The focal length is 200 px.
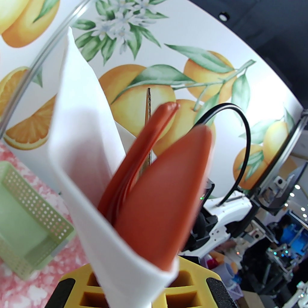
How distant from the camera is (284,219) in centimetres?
332.0

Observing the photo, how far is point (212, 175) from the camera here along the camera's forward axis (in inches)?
29.54

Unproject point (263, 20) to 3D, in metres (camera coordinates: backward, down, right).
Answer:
(-2.176, -2.019, 1.729)

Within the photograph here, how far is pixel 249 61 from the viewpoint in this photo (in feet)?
2.221

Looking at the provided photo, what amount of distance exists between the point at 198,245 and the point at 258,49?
3.662 metres

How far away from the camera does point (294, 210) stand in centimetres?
389.9

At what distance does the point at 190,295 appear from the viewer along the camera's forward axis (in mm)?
56

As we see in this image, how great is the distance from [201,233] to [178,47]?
0.637 metres

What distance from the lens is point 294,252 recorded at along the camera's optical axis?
284.4 centimetres

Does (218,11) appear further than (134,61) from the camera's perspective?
Yes

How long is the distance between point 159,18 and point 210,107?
39.8 centimetres

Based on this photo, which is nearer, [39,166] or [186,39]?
[186,39]

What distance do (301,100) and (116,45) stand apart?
3.616 metres

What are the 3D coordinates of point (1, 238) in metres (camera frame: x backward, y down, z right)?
(-0.275, 0.165, -0.289)

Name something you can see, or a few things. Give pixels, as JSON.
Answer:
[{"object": "spoon", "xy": [167, 195]}, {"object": "napkin", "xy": [87, 168]}, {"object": "thin knife blade", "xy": [148, 119]}, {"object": "orange fork", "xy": [145, 155]}]

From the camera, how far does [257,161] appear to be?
745mm

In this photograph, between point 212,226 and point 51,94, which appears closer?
point 212,226

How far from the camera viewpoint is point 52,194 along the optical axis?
2.175ft
